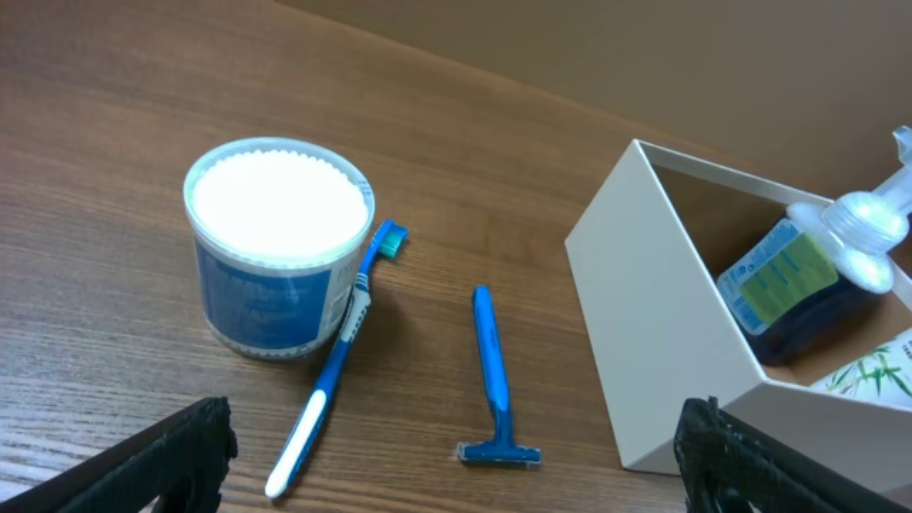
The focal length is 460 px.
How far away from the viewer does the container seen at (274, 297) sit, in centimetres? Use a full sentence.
The depth of the container seen at (274, 297) is 19.5 cm.
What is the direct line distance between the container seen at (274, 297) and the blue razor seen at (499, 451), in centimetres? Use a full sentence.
From the container seen at (274, 297) to the blue razor seen at (499, 451) it is 13.3 cm.
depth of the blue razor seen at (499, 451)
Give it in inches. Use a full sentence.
The blue razor seen at (499, 451) has a depth from the camera of 9.2 in.
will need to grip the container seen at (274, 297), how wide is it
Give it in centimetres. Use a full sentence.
The real-world width of the container seen at (274, 297) is close to 7.2 cm.
